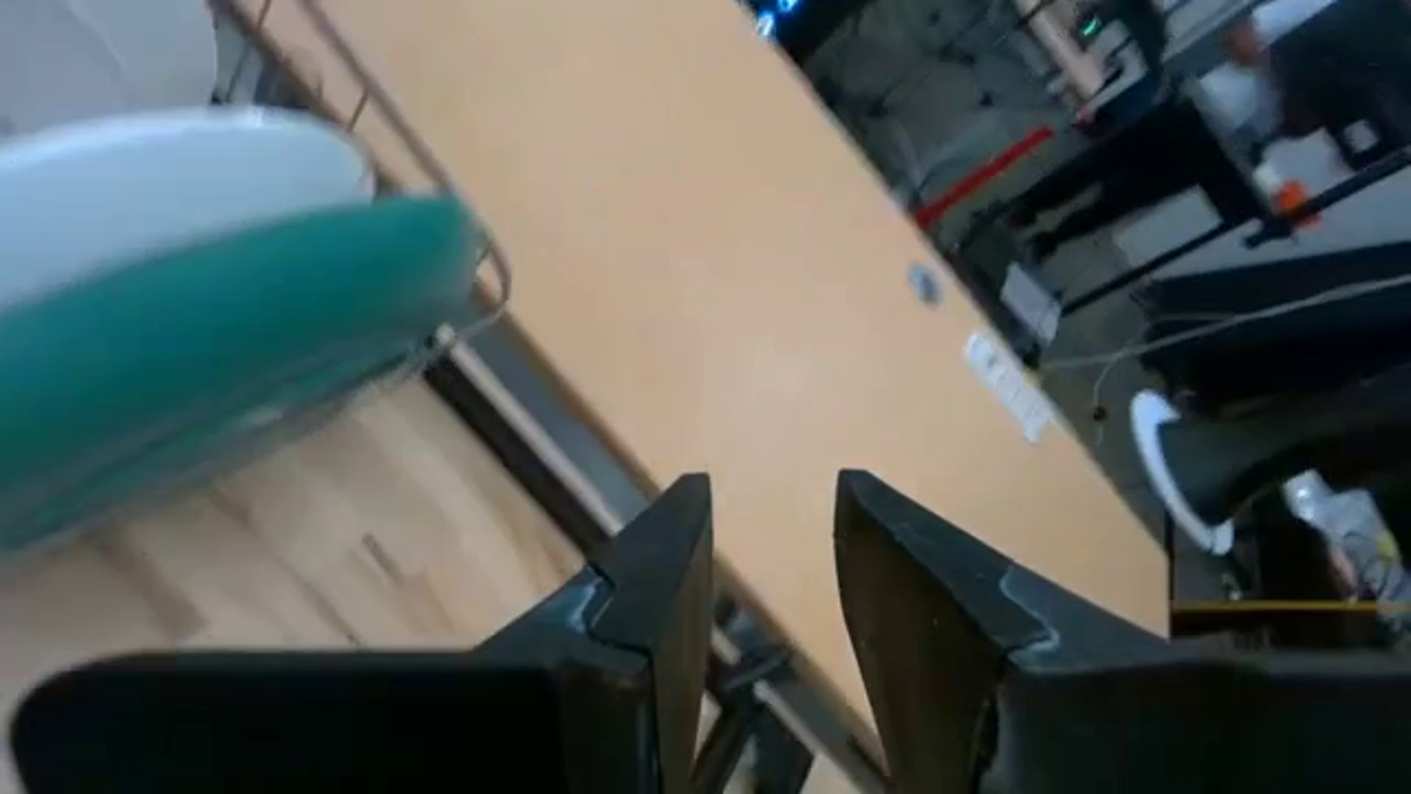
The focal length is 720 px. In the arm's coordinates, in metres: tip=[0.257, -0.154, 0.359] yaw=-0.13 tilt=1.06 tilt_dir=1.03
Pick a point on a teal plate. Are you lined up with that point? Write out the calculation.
Teal plate: at (199, 331)
Where the gripper would land if lowered vertically: (311, 745)
Offset right in the picture ≈ -0.090 m
Offset up in the picture ≈ 0.068 m
Picture right, in the arm's axes = (cos(yaw), sin(yaw)) = (cos(-0.13), sin(-0.13)) = (0.992, -0.130)
Picture up, in the arm's axes = (-sin(yaw), cos(yaw)) = (0.130, 0.992)
Move = offset right · picture right + offset up · picture up = -0.090 · (0.992, -0.130) + 0.068 · (0.130, 0.992) = (-0.080, 0.079) m
Target = tip + move = (0.257, -0.154) + (-0.080, 0.079) = (0.177, -0.075) m
Length of the move = √((-0.080)² + 0.079²) = 0.112 m
Lined up (within 0.02 m)? 0.112 ≥ 0.02, so no
